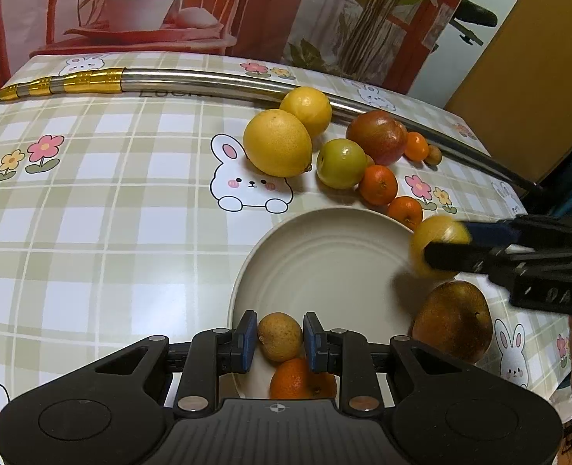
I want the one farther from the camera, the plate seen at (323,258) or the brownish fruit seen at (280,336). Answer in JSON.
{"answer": "plate"}
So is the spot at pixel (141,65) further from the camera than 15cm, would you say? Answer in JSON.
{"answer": true}
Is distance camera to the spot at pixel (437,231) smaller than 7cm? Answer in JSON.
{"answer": false}
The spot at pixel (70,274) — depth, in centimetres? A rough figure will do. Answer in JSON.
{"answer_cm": 16}
